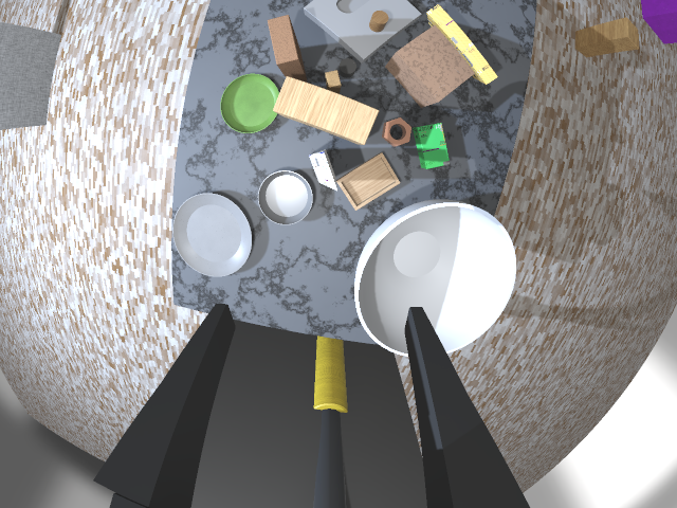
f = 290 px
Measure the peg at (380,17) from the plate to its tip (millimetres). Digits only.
33
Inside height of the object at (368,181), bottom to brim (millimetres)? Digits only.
9
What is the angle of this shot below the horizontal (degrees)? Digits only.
68
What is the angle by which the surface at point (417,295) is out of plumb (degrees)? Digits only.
46
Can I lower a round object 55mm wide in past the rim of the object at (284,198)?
yes
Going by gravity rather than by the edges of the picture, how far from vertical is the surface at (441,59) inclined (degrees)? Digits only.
90
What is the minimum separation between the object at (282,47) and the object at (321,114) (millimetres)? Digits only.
6
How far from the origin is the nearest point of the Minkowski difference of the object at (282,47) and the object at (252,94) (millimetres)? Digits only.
19
